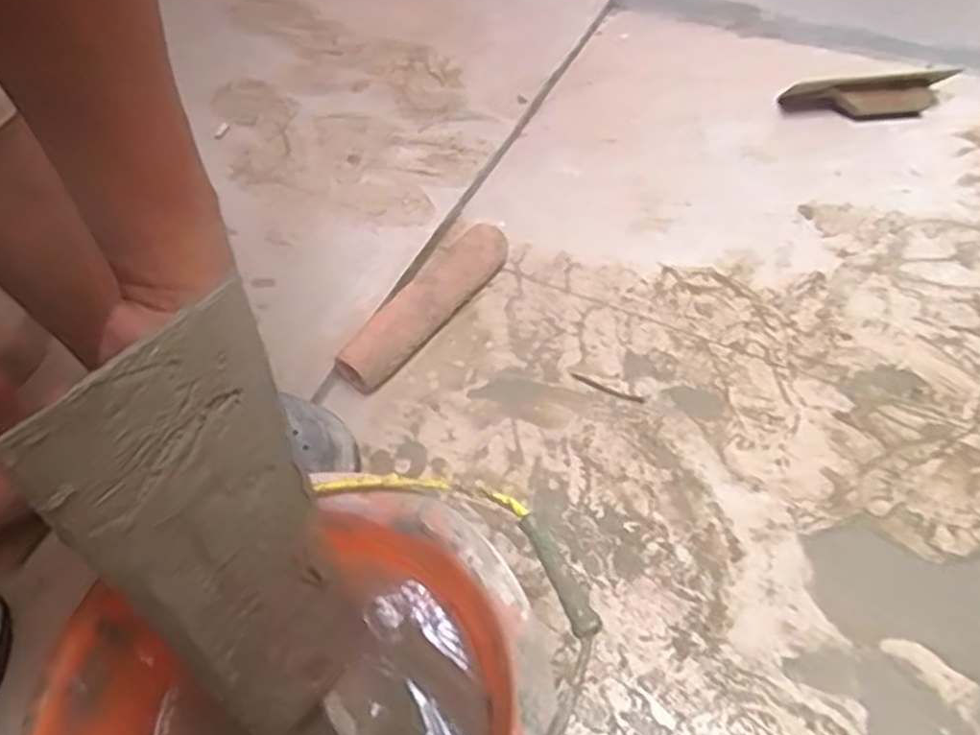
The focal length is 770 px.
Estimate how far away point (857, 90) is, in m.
0.923
